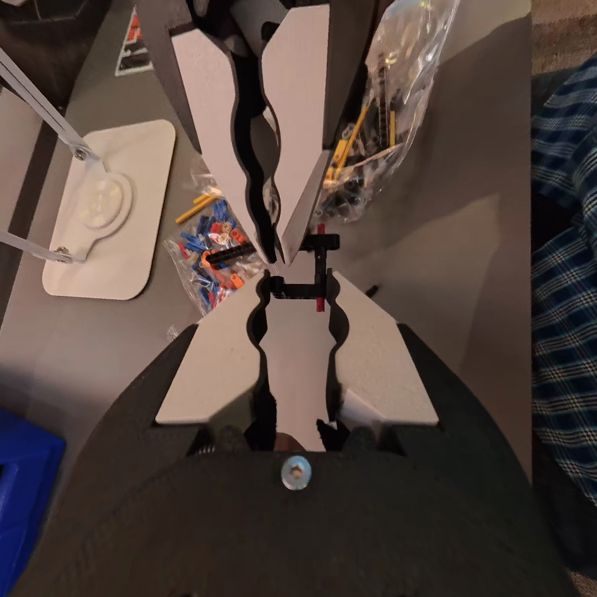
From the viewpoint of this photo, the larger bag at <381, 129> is 22.8 centimetres away.
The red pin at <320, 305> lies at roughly 14.7 centimetres from the camera.
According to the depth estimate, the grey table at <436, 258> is 20.3 centimetres from the camera.
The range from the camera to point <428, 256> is 20.5 centimetres.
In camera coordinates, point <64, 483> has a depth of 25.9 centimetres.
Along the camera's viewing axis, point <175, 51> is 10.1 centimetres out.
